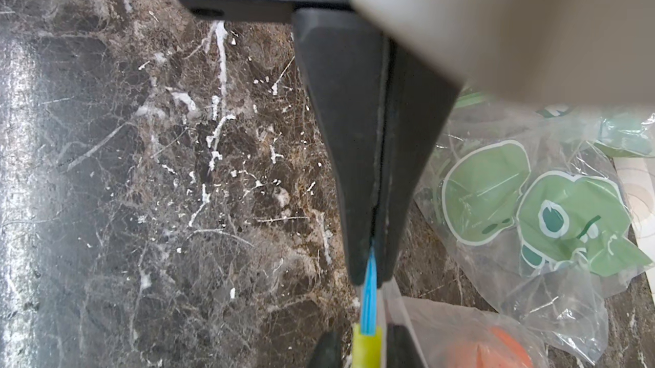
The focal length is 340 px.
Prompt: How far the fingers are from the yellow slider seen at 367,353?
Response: The fingertips are 0.7 cm from the yellow slider seen at 367,353.

